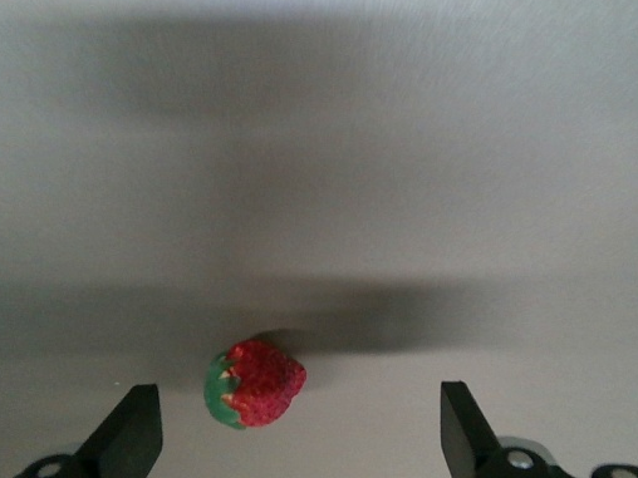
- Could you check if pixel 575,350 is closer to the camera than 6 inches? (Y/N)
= N
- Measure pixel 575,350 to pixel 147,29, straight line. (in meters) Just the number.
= 0.20
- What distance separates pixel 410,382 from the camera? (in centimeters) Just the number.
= 21
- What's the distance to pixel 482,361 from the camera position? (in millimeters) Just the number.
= 203
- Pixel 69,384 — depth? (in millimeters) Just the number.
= 210
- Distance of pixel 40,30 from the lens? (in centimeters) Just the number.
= 16
